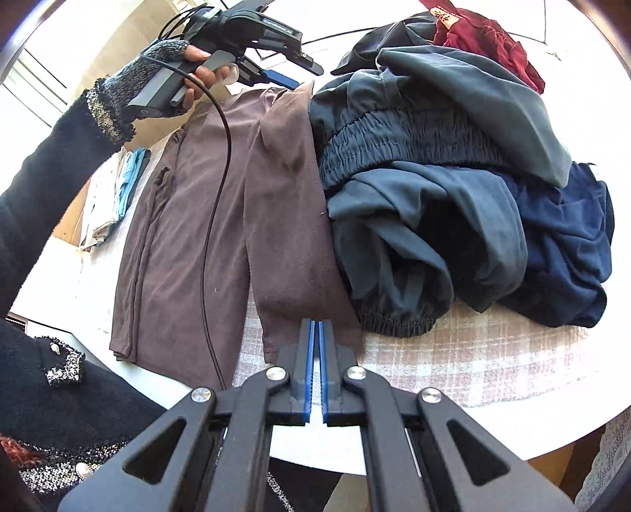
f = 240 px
> how far between the checked table @ 493,362 and the spot at pixel 155,332
Use a full sentence.
The checked table @ 493,362 and the spot at pixel 155,332 are 16.7 inches apart.
> What is the direct line distance between the spot at pixel 409,162 and the spot at pixel 253,260? Use a full sentence.
Between the spot at pixel 409,162 and the spot at pixel 253,260, the distance is 6.1 inches.
> How far is the checked table @ 493,362 from me, looking through this camera? Use a full sentence.
By my estimate, the checked table @ 493,362 is 6.1 inches from the camera.
